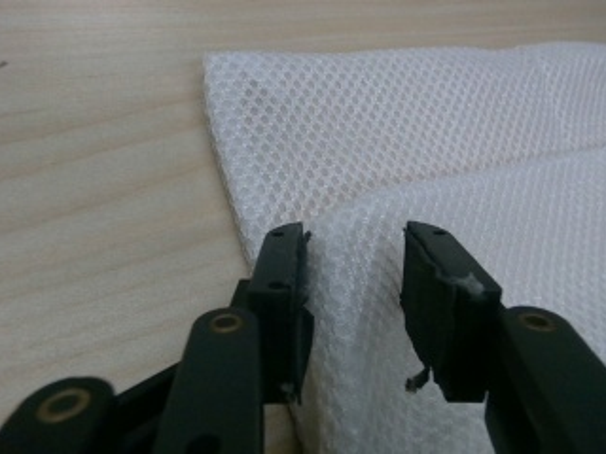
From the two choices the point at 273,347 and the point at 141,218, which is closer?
the point at 273,347

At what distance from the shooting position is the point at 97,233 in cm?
11.6

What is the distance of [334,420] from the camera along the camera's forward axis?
0.304 feet

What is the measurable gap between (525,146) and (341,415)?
0.454 ft

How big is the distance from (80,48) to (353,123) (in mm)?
91

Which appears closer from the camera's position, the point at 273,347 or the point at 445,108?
the point at 273,347

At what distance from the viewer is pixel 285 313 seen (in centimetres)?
7.2

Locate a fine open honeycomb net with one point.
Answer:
(449, 122)

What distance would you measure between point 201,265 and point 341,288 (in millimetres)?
43

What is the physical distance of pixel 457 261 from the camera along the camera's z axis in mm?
80

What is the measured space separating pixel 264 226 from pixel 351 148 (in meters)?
0.05

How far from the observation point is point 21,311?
105 millimetres

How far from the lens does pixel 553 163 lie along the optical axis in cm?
16.9

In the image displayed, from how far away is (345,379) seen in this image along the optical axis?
95 mm

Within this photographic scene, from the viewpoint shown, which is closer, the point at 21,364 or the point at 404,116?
the point at 21,364

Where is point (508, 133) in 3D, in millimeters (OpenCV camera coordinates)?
(87, -40, 169)

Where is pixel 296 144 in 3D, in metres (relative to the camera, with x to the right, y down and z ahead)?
(-0.002, -0.025, 0.127)

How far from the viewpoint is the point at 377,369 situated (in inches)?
3.88
